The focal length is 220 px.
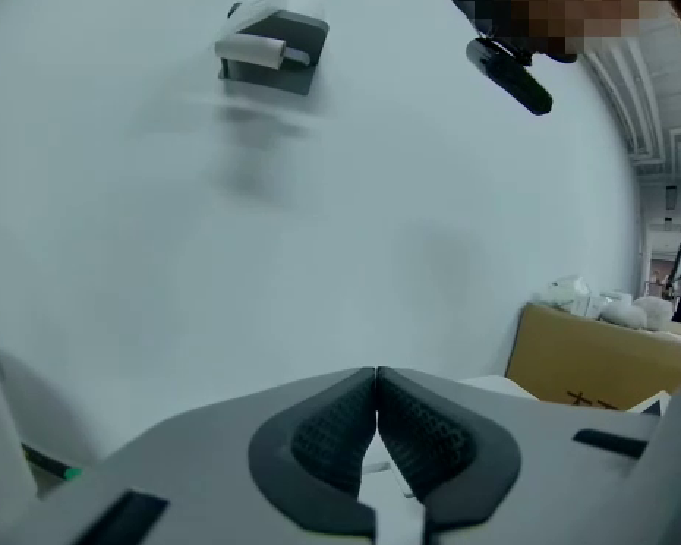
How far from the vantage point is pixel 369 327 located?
1.500 ft

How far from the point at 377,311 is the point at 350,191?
0.250 m

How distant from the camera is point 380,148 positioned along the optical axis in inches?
15.99

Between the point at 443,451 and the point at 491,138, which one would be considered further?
the point at 491,138

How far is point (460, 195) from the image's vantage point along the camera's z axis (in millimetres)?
462

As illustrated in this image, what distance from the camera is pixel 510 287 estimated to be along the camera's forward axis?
0.546 meters

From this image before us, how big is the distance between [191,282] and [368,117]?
46.0 cm

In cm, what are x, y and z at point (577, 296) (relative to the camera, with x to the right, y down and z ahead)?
(69.4, 8.4, 43.3)

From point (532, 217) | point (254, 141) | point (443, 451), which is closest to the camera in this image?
point (443, 451)

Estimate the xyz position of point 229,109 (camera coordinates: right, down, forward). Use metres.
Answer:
(-0.216, -0.294, 0.337)

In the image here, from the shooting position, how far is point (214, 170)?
0.352 metres

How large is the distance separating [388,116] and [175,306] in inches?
22.07

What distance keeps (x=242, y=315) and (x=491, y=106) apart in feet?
2.696

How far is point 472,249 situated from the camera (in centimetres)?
49.1

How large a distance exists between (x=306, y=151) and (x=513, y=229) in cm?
59.1

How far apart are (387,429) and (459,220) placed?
498 mm

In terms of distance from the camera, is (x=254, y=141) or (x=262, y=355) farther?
(x=262, y=355)

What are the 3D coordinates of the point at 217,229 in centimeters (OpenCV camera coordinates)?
(-21.7, -7.3, 36.9)

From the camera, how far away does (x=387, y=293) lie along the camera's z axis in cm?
45.5

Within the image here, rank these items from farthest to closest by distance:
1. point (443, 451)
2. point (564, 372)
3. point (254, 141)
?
point (564, 372)
point (254, 141)
point (443, 451)

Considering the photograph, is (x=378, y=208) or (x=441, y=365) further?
(x=441, y=365)

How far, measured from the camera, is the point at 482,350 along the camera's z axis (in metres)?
0.554

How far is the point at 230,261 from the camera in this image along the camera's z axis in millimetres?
382
